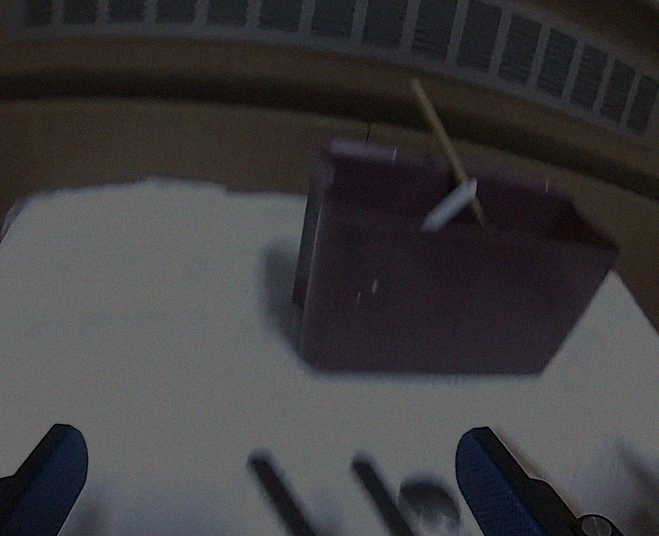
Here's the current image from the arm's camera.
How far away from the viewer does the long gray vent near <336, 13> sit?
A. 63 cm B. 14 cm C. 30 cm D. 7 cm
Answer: C.
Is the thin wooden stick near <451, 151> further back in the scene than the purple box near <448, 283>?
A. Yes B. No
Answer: A.
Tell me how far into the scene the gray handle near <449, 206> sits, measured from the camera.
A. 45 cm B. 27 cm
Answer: B.
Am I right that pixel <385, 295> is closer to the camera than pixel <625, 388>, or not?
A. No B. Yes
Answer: B.
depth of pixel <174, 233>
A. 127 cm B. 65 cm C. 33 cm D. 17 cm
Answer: C.
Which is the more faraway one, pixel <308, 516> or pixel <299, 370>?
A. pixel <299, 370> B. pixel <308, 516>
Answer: A.
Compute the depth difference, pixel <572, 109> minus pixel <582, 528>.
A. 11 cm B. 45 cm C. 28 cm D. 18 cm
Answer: C.
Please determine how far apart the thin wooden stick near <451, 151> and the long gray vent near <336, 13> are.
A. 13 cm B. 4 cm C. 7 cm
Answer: A.
